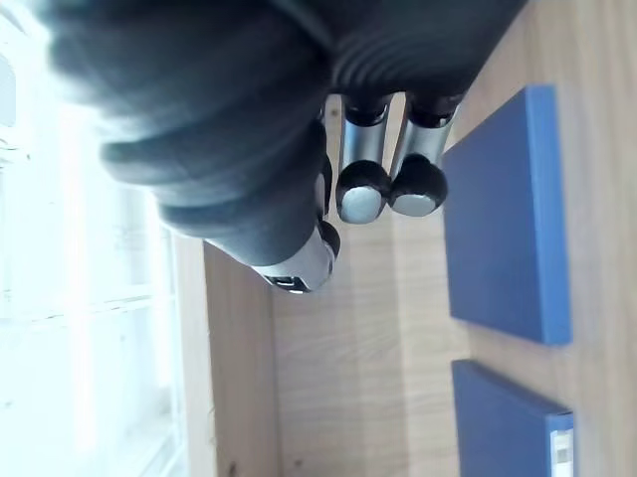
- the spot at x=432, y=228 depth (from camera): 576 mm.
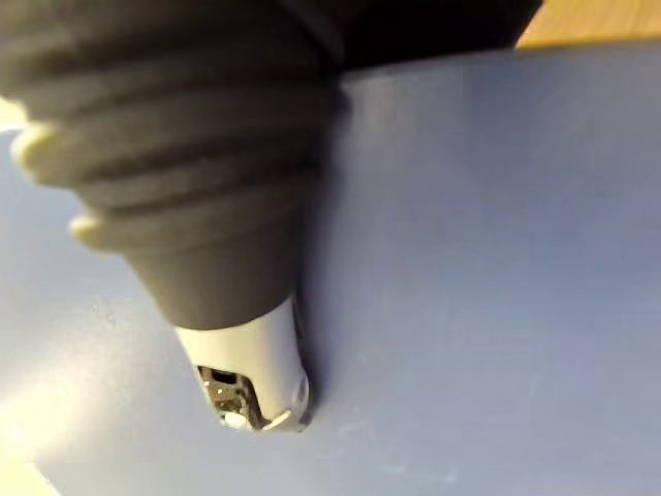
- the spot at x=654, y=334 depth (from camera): 84 mm.
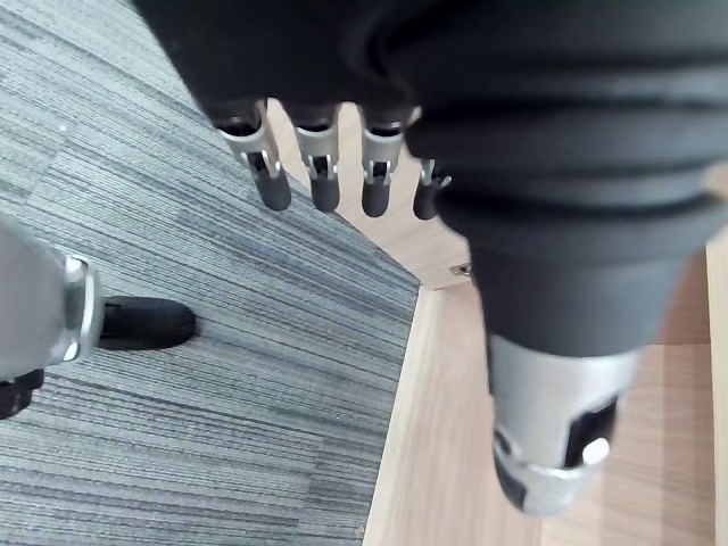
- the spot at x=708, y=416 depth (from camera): 527 mm.
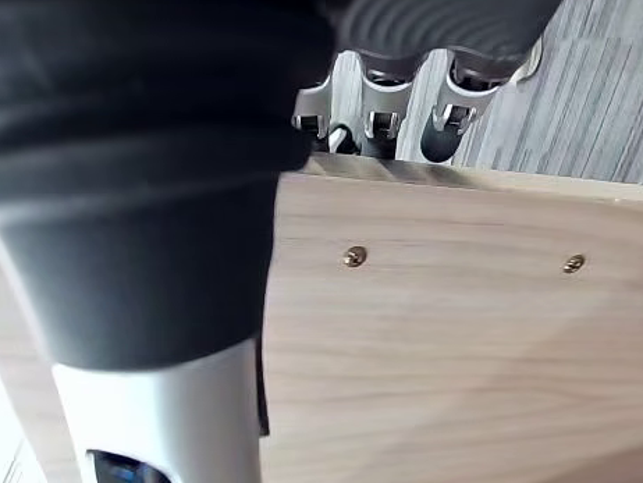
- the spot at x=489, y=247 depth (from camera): 189 mm.
